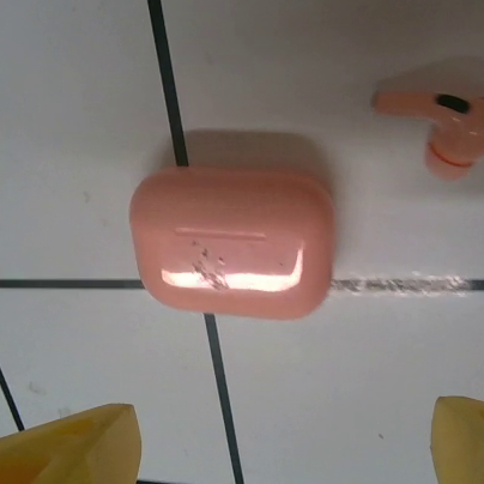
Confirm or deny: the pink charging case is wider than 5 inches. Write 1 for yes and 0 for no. 0
